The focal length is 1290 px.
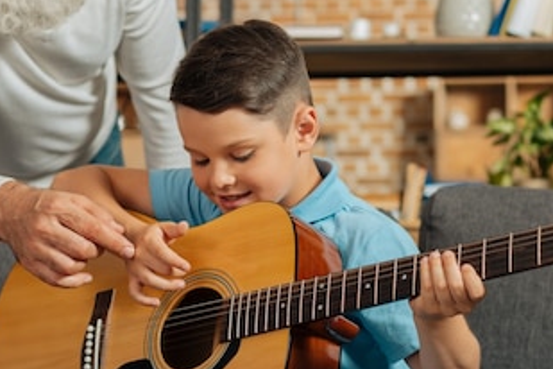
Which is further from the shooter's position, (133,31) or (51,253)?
(133,31)

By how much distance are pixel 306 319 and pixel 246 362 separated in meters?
0.09

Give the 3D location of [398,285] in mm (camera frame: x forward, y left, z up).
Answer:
(1302, -123, -102)

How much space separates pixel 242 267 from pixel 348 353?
0.16 metres

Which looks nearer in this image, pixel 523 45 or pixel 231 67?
pixel 231 67

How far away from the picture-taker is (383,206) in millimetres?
3969

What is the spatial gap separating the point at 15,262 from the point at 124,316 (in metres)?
0.44

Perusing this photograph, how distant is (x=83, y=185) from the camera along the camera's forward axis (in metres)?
1.81

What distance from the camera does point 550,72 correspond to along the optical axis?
351 cm

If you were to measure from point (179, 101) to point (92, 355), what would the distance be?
1.08 feet

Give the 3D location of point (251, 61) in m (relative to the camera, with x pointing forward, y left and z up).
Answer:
(1.57, 0.03, 0.15)

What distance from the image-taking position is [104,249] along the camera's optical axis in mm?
1583

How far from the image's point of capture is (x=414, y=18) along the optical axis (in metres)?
7.93

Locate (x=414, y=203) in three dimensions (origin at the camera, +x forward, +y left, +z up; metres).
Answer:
(3.80, -0.41, -0.06)

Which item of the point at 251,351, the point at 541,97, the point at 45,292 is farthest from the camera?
the point at 541,97

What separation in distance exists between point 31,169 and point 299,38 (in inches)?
47.0

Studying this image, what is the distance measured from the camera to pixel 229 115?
1.53m

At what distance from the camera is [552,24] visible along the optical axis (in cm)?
325

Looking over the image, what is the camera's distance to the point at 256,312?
140 centimetres

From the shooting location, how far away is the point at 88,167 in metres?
1.87

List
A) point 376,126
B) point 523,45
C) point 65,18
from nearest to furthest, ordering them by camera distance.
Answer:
point 65,18
point 523,45
point 376,126

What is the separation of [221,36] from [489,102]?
6093mm

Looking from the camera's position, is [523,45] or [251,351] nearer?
[251,351]
